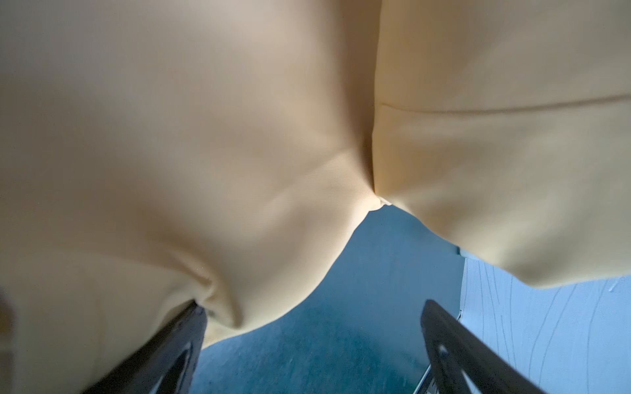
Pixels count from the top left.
Query: how much do i slide the jaws over and up or down so they're lined up on the cloth near [196, 133]
Options: right: 4.4 cm, up: 6.8 cm | left: 4.4 cm, up: 6.8 cm | left: 4.4 cm, down: 6.8 cm | right: 4.4 cm, down: 6.8 cm
Result: left: 4.4 cm, up: 6.8 cm
Query: Estimate how much forward motion is left before the fingertips come level with the cloth near [196, 133].
Options: 2.5 cm | 1.3 cm
Result: 2.5 cm
